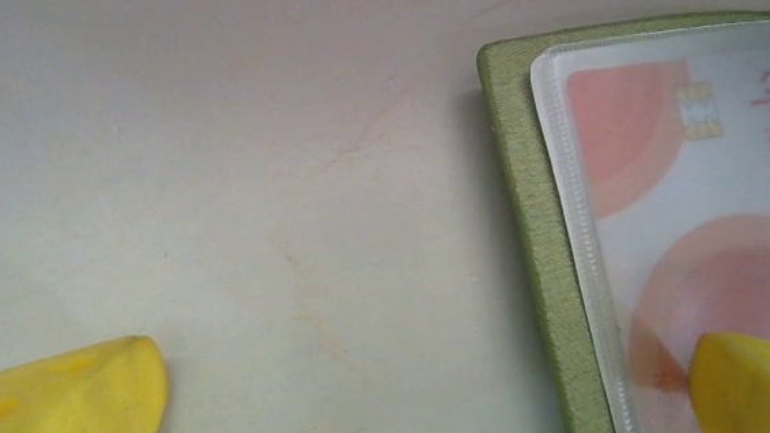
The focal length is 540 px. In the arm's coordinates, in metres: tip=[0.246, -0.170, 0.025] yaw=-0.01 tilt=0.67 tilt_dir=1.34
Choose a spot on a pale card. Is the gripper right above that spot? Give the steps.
Pale card: at (689, 192)
Where the gripper would land: (417, 355)
Offset right in the image ≈ 0.053 m
Offset up in the image ≈ 0.030 m
Image right, in the arm's axes = (cos(yaw), sin(yaw)) = (cos(-0.01), sin(-0.01)) = (1.000, -0.010)
Image up, in the arm's axes = (-sin(yaw), cos(yaw)) = (0.010, 1.000)
Move = offset right * image right + offset up * image up = 0.053 * (1.000, -0.010) + 0.030 * (0.010, 1.000) = (0.053, 0.029) m
Target = tip + move = (0.246, -0.170) + (0.053, 0.029) = (0.299, -0.141) m
Distance to move = sqrt(0.053^2 + 0.029^2) = 0.060 m
Lined up (within 0.02 m)? 0.060 >= 0.02, so no
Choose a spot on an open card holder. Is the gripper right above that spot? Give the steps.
Open card holder: at (520, 233)
Where the gripper would land: (417, 355)
Offset right in the image ≈ 0.022 m
Offset up in the image ≈ 0.023 m
Image right, in the arm's axes = (cos(yaw), sin(yaw)) = (cos(-0.01), sin(-0.01)) = (1.000, -0.010)
Image up, in the arm's axes = (-sin(yaw), cos(yaw)) = (0.010, 1.000)
Move = offset right * image right + offset up * image up = 0.022 * (1.000, -0.010) + 0.023 * (0.010, 1.000) = (0.022, 0.023) m
Target = tip + move = (0.246, -0.170) + (0.022, 0.023) = (0.268, -0.147) m
Distance to move = sqrt(0.022^2 + 0.023^2) = 0.032 m
Lined up (within 0.02 m)? 0.032 >= 0.02, so no
